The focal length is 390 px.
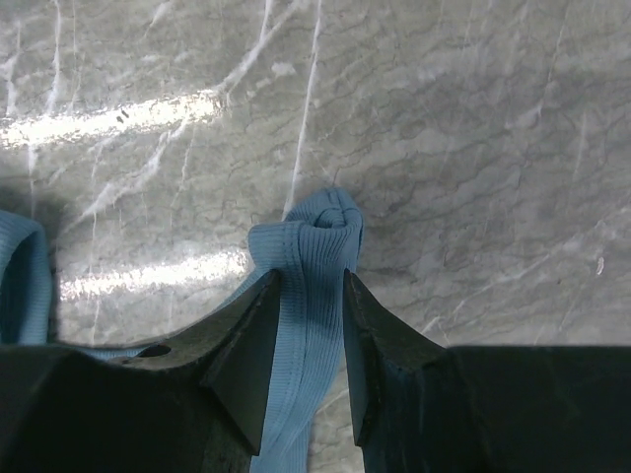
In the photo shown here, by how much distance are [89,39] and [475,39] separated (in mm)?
151

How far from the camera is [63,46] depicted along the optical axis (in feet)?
0.480

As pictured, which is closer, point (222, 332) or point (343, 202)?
point (222, 332)

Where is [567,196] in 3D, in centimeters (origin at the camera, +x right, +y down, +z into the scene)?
(11.2, -1.8, 17.7)

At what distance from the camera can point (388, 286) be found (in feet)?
0.602

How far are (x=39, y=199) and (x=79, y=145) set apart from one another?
30mm

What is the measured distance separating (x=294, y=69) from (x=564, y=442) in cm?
15.2

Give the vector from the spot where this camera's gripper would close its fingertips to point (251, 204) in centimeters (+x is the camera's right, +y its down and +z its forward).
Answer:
(-2.6, -3.2, 1.9)

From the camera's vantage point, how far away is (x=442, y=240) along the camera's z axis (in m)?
0.179

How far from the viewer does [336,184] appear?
0.168m

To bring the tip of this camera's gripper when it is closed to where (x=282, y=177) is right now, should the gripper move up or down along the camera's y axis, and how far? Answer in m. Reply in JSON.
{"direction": "up", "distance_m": 0.043}

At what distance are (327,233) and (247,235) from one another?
0.038 metres

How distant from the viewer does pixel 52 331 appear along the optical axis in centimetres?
17.9

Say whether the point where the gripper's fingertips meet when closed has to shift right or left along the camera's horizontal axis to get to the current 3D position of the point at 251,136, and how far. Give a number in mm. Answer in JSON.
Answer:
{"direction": "left", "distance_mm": 24}

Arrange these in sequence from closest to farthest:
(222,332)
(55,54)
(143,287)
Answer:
(222,332), (55,54), (143,287)

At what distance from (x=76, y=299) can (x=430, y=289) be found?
16.4 cm

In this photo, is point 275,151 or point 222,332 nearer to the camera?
point 222,332

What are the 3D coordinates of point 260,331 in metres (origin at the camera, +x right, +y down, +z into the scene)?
(-0.018, 0.028, 0.113)

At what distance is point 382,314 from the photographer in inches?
3.95

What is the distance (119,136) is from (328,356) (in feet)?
0.432

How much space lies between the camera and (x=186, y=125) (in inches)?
6.19

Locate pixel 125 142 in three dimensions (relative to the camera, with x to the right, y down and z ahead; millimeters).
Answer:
(-81, -38, 158)

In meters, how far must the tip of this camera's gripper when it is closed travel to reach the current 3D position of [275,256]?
0.022

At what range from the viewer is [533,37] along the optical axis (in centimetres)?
15.6

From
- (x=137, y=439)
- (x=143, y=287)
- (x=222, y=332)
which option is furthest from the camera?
(x=143, y=287)

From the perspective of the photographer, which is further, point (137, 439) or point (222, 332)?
point (222, 332)

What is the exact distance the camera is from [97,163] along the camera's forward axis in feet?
0.522
